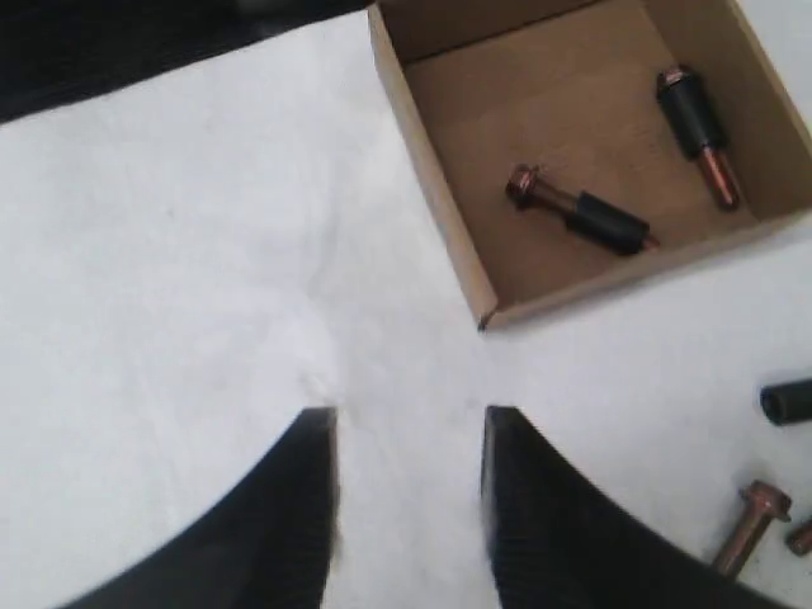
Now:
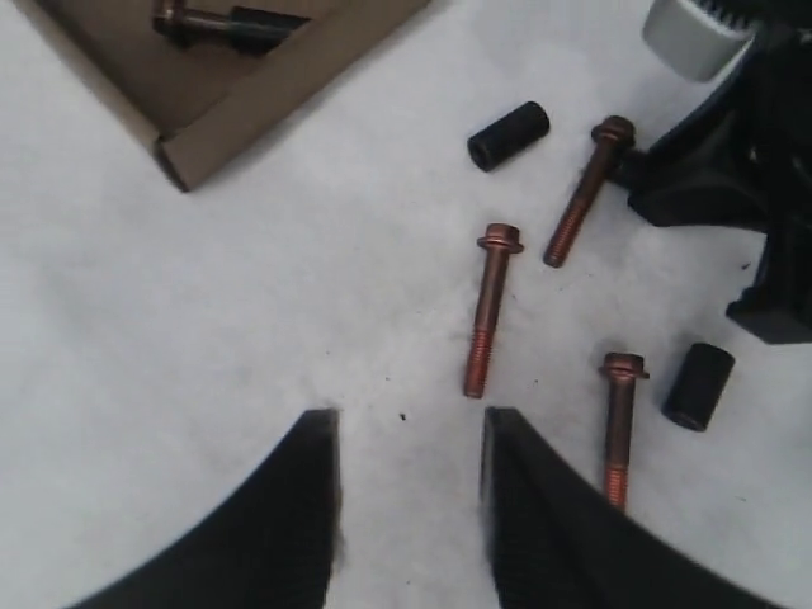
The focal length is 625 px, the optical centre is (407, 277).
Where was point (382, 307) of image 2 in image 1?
hidden
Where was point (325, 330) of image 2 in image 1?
hidden
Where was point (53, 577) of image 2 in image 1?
out of view
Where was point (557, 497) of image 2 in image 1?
on the gripper
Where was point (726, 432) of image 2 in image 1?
out of view
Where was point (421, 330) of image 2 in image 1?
hidden
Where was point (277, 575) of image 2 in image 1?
on the gripper
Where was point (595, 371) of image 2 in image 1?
out of view
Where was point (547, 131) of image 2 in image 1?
out of view
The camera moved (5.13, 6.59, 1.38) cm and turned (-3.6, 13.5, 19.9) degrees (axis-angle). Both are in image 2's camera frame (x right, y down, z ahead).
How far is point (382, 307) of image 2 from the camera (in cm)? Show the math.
Same point in image 1: hidden, so can't triangulate
Depth ≈ 28.4 cm
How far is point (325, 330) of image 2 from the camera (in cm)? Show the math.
Same point in image 1: hidden, so can't triangulate
Depth ≈ 27.8 cm
